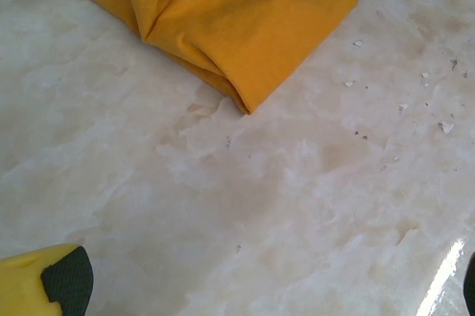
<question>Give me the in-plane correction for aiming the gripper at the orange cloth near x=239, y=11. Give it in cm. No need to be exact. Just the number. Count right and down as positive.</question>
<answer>-3, -2</answer>
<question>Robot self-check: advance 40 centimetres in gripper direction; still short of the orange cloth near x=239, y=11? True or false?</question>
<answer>False</answer>
